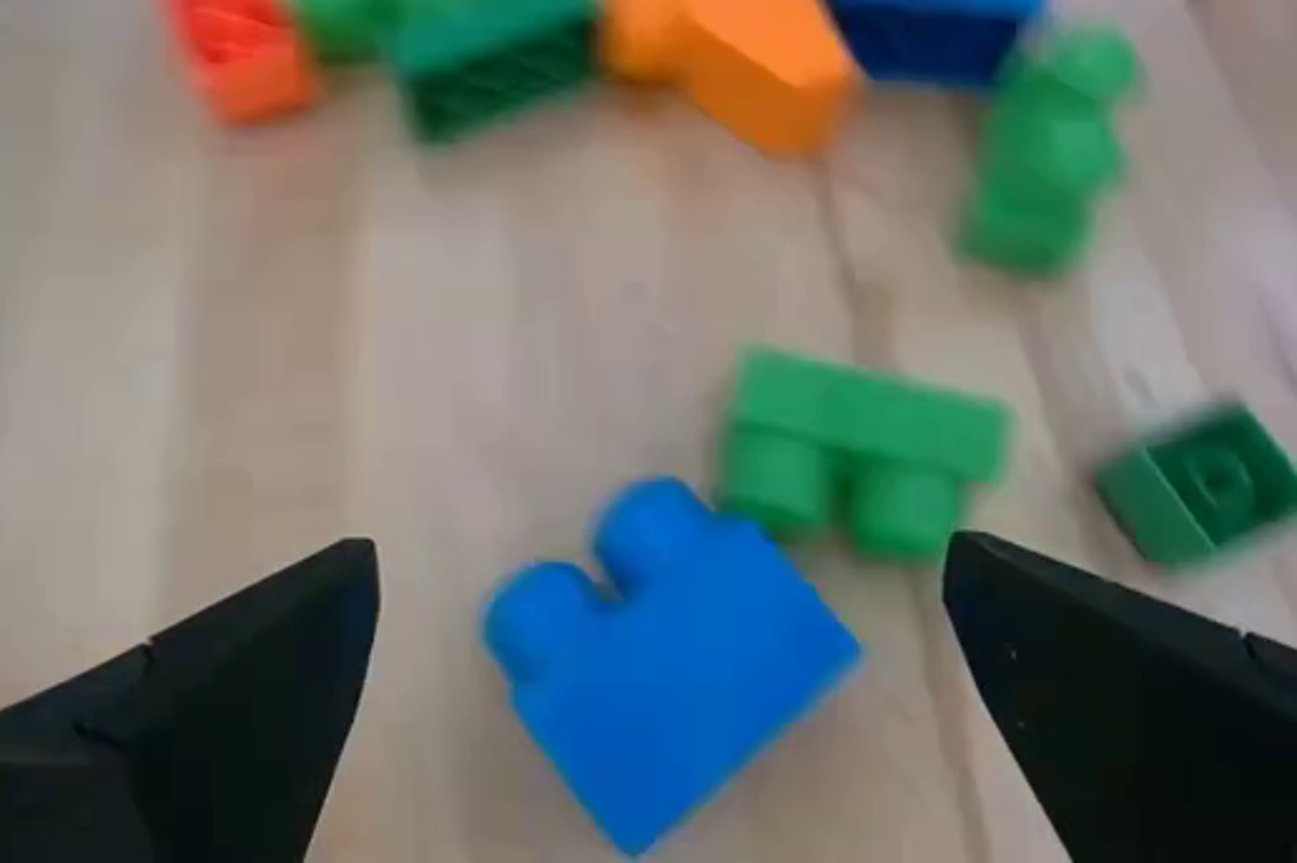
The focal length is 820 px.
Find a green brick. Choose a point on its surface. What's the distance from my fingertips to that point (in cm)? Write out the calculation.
Where the fingertips would meet: pixel (656, 562), depth ≈ 11.0 cm
Green brick: pixel (861, 442), depth ≈ 18.2 cm
Forward = object depth - fingertip depth = 18.2 - 11.0 = 7.2 cm
Right of the fingertips ≈ 5.3 cm
Down from the fingertips ≈ -1.4 cm
Distance = √(forward² + right² + down²) = √(7.2² + 5.3² + (-1.4)²) = 9.0 cm
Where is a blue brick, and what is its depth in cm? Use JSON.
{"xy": [668, 653], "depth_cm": 16.5}
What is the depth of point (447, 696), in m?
0.194
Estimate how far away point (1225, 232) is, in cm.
24.3
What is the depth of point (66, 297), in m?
0.232
